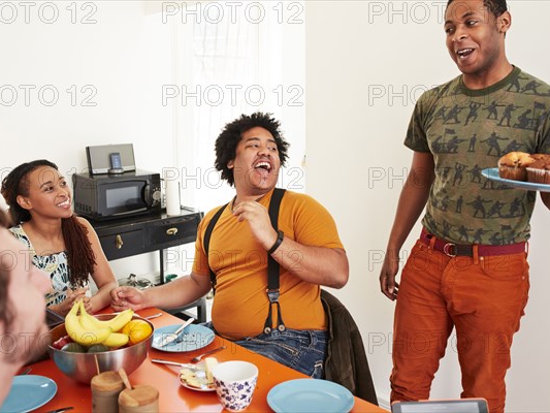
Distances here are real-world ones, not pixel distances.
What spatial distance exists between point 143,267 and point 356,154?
6.76 ft

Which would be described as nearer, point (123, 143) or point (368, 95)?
point (368, 95)

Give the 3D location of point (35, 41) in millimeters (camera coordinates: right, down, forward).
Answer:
(-1483, -1020, 3481)

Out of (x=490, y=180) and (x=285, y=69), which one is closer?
(x=490, y=180)

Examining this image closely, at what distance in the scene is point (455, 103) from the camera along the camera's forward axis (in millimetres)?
1944

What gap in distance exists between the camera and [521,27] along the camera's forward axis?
2.20 metres

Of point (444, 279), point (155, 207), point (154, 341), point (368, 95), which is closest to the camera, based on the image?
point (154, 341)

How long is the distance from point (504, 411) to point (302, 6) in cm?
268

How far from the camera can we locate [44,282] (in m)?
1.01

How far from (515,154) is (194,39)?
9.99 ft

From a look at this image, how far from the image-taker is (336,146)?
296cm

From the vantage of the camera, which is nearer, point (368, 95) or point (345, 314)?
point (345, 314)

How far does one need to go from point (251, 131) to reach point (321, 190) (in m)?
0.95

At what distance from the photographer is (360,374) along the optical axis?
1834mm

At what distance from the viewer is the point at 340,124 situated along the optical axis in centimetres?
293

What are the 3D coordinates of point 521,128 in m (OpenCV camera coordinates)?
(0.78, -0.25, 1.81)

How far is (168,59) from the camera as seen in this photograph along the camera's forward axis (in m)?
4.15

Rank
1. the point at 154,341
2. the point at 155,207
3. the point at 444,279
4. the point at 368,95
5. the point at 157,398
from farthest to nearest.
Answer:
the point at 155,207, the point at 368,95, the point at 444,279, the point at 154,341, the point at 157,398

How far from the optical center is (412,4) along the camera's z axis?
8.32 feet

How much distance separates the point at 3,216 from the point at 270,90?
333cm

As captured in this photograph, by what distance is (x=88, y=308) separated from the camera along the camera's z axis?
1899mm

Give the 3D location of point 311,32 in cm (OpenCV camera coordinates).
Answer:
(19, -92, 299)

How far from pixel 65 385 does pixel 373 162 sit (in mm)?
1831
